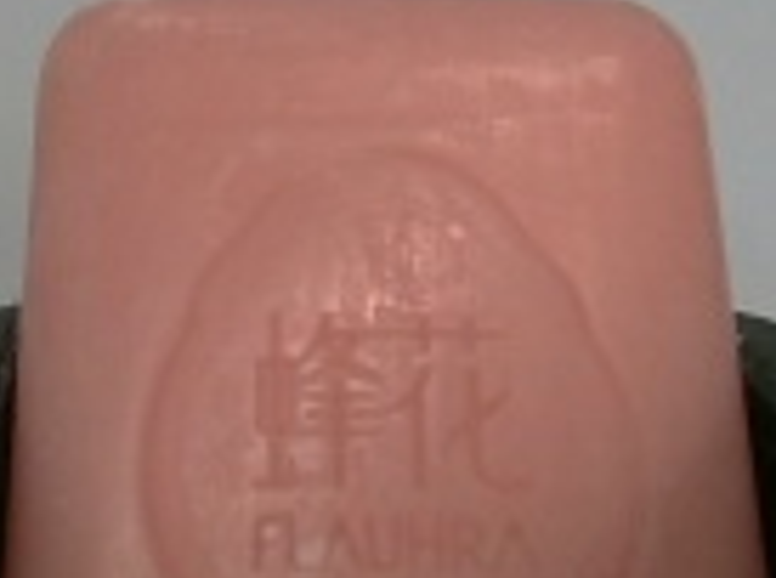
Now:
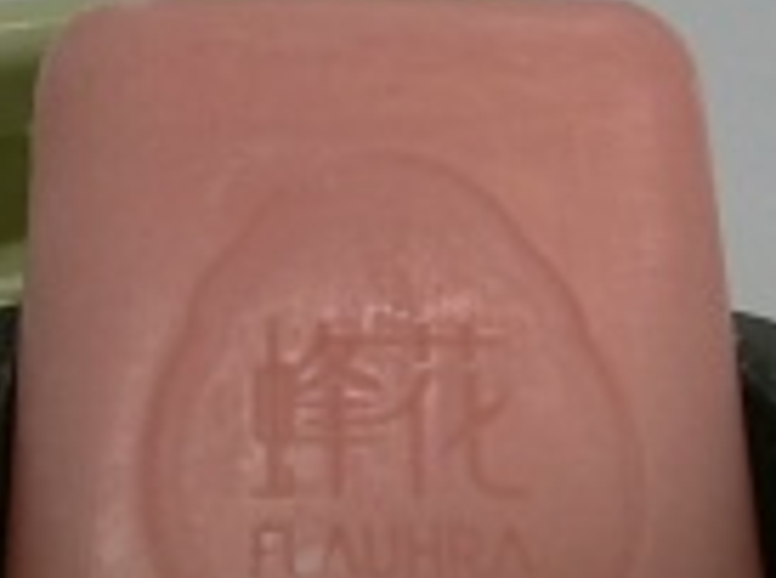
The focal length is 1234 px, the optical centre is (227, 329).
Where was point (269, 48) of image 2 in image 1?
moved
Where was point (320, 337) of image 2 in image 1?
moved
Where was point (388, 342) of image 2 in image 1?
moved
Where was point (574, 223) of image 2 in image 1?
moved
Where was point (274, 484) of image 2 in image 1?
moved
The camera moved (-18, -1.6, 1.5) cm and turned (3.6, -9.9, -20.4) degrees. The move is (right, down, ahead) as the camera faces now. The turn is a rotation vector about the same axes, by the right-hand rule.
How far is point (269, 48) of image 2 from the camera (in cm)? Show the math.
In image 1: it moved, so can't triangulate
Depth by eye ≈ 8.9 cm
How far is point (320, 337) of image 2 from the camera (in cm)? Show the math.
In image 1: it moved, so can't triangulate
Depth by eye ≈ 8.1 cm
